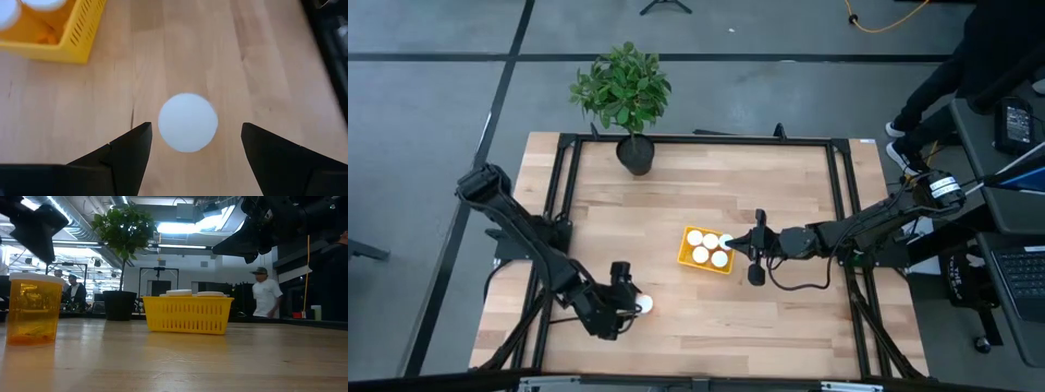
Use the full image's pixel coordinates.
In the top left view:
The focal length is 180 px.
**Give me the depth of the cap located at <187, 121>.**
Its depth is about 0.128 metres.

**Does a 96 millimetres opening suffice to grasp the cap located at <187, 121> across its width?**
Yes

